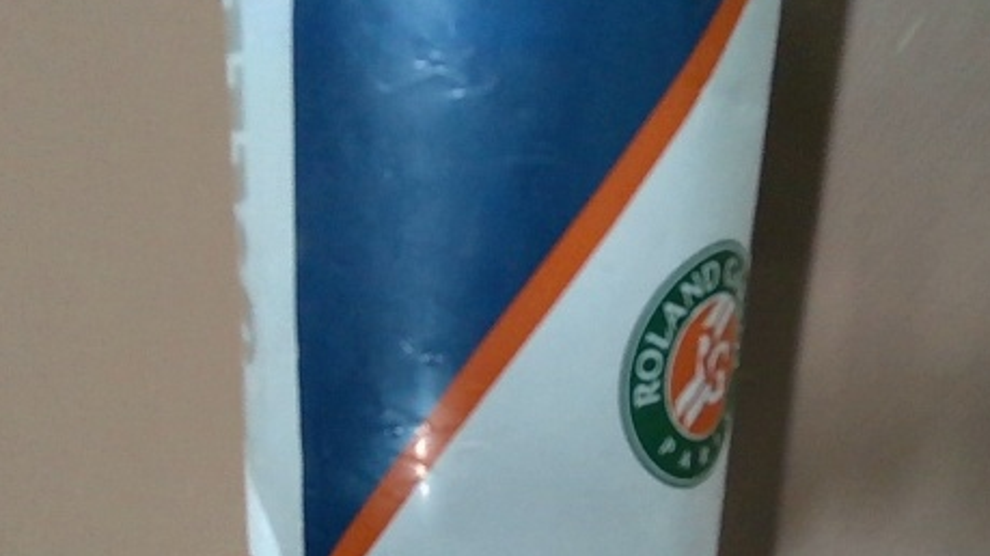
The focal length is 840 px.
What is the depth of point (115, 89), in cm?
19.6
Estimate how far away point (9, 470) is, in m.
0.239
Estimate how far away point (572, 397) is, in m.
0.094
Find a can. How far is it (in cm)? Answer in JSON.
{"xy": [490, 263], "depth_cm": 8.9}
